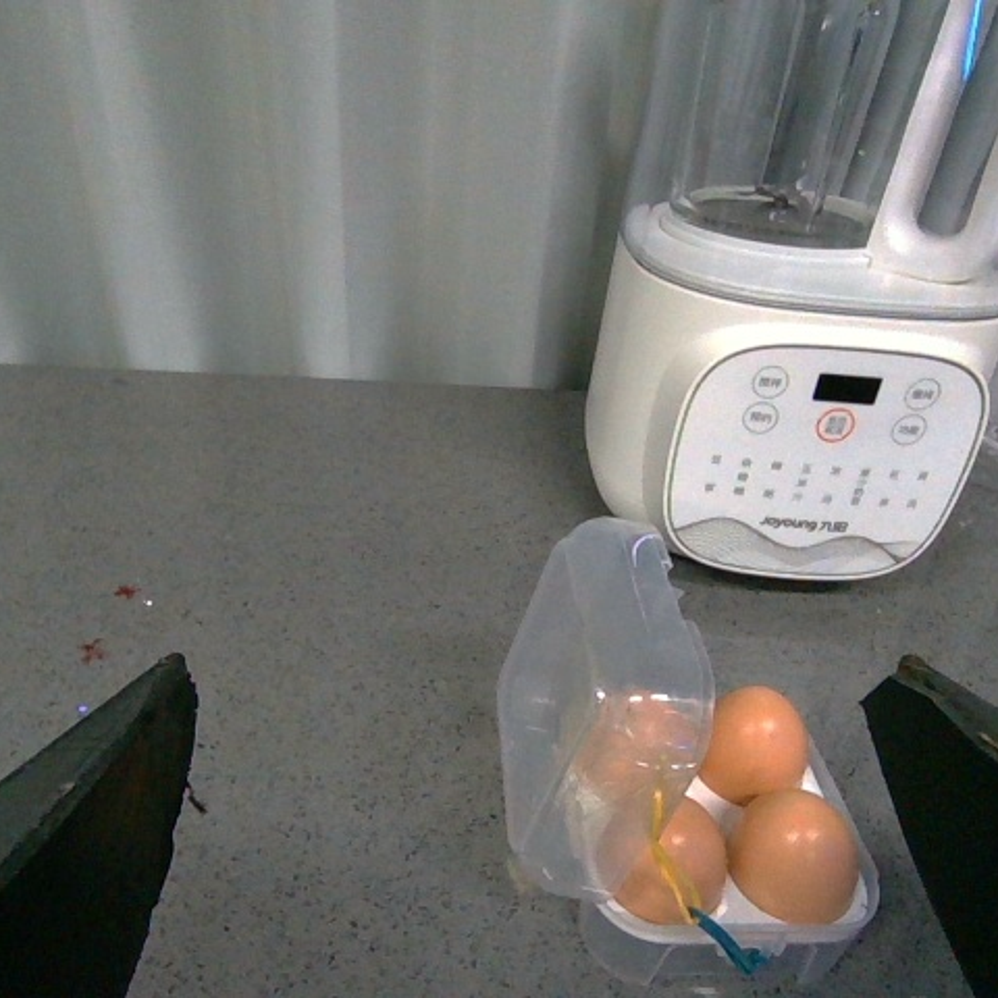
If the end effector travels 20 cm straight along where it's pointed, does it stop short of the egg seen at (x=789, y=847)? True or false?
False.

Looking through the gripper camera, what's the vertical distance between the gripper's aim line and the egg seen at (x=789, y=847)?
Down by 15.6 cm.

The egg seen at (x=789, y=847), left of the hand or right of it?
Right.

